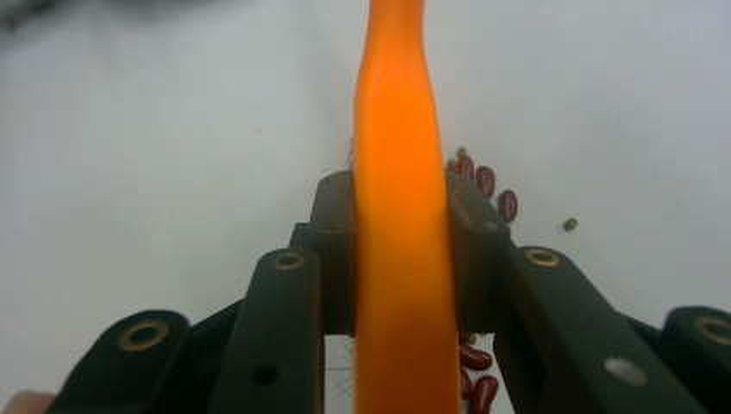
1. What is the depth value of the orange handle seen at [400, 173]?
3.1 inches
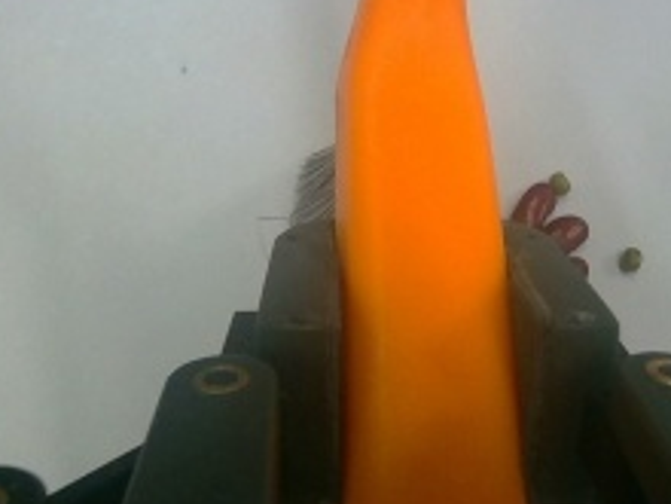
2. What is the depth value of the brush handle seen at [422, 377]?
3.1 inches
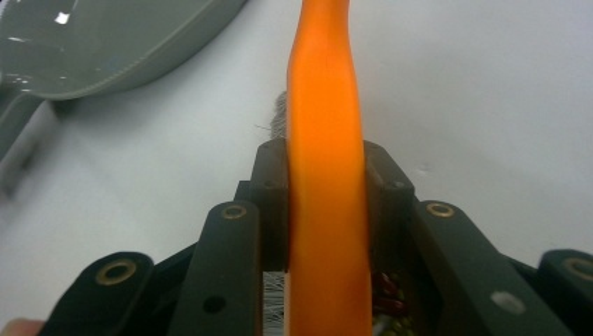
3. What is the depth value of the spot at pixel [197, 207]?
6.4 inches
